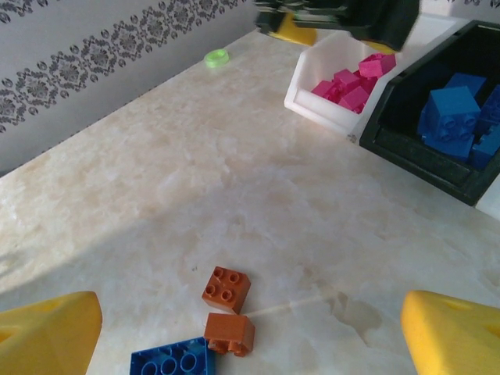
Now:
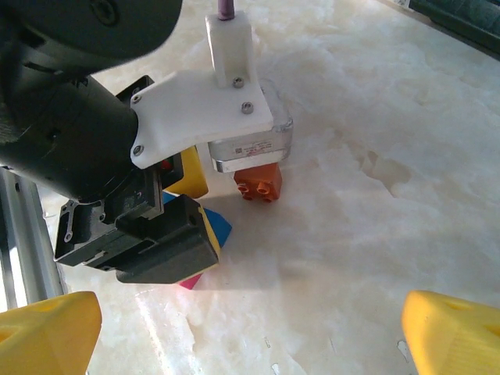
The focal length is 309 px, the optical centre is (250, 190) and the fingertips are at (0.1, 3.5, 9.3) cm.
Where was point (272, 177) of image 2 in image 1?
[243, 334]
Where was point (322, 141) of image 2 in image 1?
[292, 280]
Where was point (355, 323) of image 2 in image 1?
out of view
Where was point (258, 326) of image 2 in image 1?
out of view
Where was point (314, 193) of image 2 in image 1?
[288, 344]
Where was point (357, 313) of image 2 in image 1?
out of view
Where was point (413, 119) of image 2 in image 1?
[377, 254]
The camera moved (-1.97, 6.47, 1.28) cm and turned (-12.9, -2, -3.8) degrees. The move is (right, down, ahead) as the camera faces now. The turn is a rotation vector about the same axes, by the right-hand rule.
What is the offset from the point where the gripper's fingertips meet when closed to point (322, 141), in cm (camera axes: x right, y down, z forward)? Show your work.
Match in image 1: (292, 280)
Lens distortion: small
Without the rotation = (292, 280) rotated by (12.9, 2, 3.8) degrees = (298, 211)
Disparity in y = 211 − 141 = 70 px
Pixels from centre = 211 − 190 = 21 px
Depth = (focal length × move down − pixels from centre × move ahead) ÷ disparity = (309 × 6.47 − 21 × 1.28) ÷ 70 = (1999.23 − 26.88) ÷ 70 = 1972.35 ÷ 70 = 28.2 cm
Right of the camera = (x − centre x) × depth ÷ focal length = (322 − 250) × 28.2 ÷ 309 = 6.6 cm
Down from the camera = (y − centre y) × depth ÷ focal length = (141 − 190) × 28.2 ÷ 309 = -4.5 cm
Offset = (right, down, depth) − fingertips = (6.6, -4.5, 28.2) − (0.1, 3.5, 9.3) = (6.5, -8.0, 18.9) cm
Is that point where the fingertips would close? no
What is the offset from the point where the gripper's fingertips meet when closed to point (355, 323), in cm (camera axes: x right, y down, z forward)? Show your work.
Match in image 1: out of view, so can't triangulate
Estimated depth ≈ 20.1 cm
Right of the camera ≈ 7.0 cm
Down from the camera ≈ 8.8 cm
Offset = (right, down, depth) − fingertips = (7.0, 8.8, 20.1) − (0.1, 3.5, 9.3) = (6.9, 5.3, 10.8) cm
Is that point where the fingertips would close? no
